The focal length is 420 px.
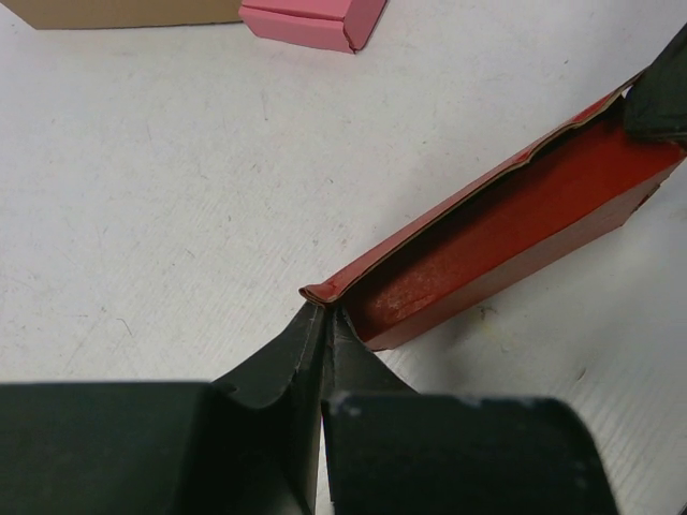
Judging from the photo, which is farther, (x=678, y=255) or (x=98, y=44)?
(x=98, y=44)

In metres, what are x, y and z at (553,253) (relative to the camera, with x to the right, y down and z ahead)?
(0.086, -0.004, 0.171)

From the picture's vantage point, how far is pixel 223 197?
278mm

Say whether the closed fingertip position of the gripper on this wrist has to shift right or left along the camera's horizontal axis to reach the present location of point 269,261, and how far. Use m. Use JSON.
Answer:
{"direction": "left", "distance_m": 0.038}

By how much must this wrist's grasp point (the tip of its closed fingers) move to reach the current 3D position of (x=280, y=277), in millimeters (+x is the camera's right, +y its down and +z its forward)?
(-31, -8, 103)

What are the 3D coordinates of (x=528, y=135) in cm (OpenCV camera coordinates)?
(9.8, -6.6, 21.9)

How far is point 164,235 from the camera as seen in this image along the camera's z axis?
0.948ft

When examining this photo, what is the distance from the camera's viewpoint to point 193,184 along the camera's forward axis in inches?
11.39

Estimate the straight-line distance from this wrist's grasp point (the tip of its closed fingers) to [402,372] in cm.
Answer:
8.7

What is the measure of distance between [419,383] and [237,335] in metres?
0.11

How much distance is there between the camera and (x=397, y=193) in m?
0.24

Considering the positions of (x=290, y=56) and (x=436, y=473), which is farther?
(x=290, y=56)

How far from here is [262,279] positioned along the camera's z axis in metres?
0.26

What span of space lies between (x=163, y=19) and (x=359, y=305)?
305 millimetres

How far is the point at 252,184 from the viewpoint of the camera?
272 mm

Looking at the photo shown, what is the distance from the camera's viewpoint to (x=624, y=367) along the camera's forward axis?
0.18 meters

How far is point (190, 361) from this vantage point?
0.860 feet

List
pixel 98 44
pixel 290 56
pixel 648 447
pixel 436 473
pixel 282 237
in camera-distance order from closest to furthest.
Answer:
pixel 436 473, pixel 648 447, pixel 282 237, pixel 290 56, pixel 98 44

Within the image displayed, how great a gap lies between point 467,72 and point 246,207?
0.506ft

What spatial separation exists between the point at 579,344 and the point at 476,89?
14.5 cm

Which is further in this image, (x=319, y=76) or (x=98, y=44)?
(x=98, y=44)

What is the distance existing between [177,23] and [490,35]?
9.30 inches

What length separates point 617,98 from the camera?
0.12 metres

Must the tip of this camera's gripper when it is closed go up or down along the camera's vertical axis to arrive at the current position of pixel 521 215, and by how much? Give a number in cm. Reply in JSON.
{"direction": "up", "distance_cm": 3.2}

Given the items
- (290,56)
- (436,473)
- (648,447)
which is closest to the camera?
(436,473)

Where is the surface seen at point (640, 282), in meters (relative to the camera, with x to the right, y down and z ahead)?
(0.135, 0.009, 0.189)

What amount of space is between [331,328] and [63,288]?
0.931ft
